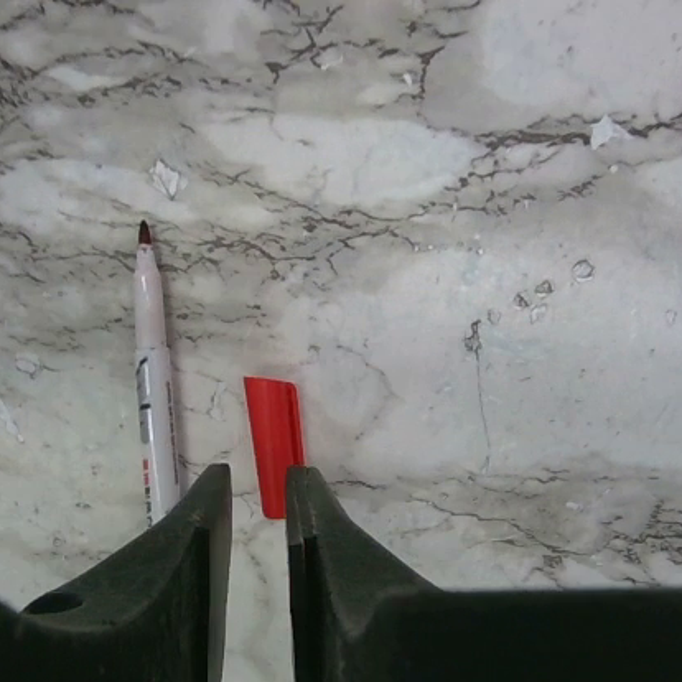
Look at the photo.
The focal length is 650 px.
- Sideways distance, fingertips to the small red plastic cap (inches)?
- right: 0.1 inches
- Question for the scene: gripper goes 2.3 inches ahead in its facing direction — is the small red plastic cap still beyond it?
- no
